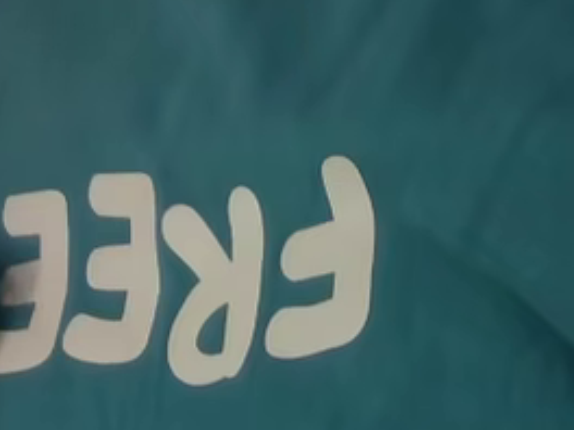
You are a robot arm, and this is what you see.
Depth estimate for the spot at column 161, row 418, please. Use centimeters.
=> 34.4 cm
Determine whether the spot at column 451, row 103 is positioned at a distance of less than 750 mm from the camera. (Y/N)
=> Y
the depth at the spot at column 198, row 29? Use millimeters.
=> 395 mm
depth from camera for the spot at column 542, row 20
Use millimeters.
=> 302 mm
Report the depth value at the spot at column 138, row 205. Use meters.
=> 0.384 m
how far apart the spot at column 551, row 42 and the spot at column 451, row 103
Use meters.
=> 0.028 m
